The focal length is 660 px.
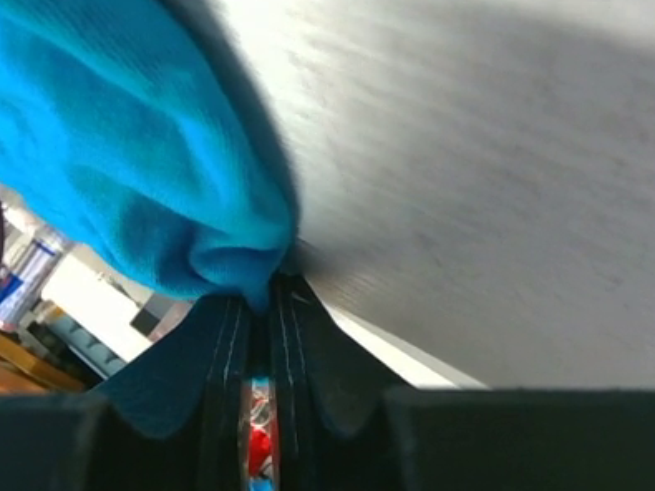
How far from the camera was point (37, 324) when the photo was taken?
261.7 centimetres

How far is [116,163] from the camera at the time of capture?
3.42 inches

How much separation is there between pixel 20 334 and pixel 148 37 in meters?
2.829

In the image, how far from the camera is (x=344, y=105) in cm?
6.7

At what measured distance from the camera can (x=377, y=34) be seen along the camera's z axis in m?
0.053

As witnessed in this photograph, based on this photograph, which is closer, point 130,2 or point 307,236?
point 130,2

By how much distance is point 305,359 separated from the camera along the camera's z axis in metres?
0.090

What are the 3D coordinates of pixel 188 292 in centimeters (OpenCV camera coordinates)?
(-2.6, 0.9, 12.3)

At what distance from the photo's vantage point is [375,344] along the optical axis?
156mm

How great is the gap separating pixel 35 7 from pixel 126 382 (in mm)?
44

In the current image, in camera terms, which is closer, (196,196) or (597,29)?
(597,29)

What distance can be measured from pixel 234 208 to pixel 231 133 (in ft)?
0.044

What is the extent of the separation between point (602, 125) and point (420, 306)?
66 millimetres

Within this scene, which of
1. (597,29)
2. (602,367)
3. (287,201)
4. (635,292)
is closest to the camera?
(597,29)

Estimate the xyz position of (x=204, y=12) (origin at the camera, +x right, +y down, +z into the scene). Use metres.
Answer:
(-0.013, -0.025, 0.067)

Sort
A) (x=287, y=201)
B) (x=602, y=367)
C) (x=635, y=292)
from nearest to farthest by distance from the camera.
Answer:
(x=635, y=292), (x=602, y=367), (x=287, y=201)

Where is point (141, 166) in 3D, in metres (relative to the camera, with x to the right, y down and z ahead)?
(-0.025, -0.011, 0.086)

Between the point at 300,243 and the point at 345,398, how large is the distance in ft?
0.172

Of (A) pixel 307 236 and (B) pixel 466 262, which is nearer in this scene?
(B) pixel 466 262

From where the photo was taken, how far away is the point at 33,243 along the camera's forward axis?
0.882m

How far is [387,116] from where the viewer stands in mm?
64

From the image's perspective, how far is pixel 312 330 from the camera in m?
0.101

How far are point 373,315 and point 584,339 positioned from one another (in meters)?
0.058
